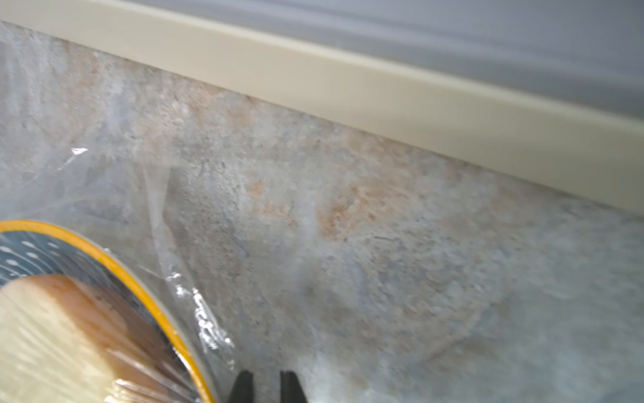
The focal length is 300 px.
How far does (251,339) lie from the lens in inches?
4.80

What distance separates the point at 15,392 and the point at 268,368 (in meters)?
0.099

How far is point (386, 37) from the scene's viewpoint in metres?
0.116

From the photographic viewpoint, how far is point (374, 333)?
11.4 centimetres

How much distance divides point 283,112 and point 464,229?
7.8 centimetres

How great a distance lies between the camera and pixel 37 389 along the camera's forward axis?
0.307 feet

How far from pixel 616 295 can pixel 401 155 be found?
73 millimetres

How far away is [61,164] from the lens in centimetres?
14.6

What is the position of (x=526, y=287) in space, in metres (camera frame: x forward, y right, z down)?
(0.107, 0.065, 0.026)

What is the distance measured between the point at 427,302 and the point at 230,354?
0.273 feet

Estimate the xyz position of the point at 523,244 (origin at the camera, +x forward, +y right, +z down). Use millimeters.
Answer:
(107, 64, 13)

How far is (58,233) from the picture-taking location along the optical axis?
0.104 m

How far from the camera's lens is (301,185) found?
0.120m

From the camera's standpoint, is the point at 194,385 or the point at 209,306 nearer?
the point at 194,385

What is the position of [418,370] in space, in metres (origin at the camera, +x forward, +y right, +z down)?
(0.111, 0.034, 0.057)

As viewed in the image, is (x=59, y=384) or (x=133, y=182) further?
(x=133, y=182)

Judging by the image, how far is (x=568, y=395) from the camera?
0.104 metres

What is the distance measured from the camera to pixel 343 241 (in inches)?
4.60

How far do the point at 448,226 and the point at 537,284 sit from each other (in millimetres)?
31

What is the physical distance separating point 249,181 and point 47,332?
0.095m

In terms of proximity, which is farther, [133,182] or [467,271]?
[133,182]
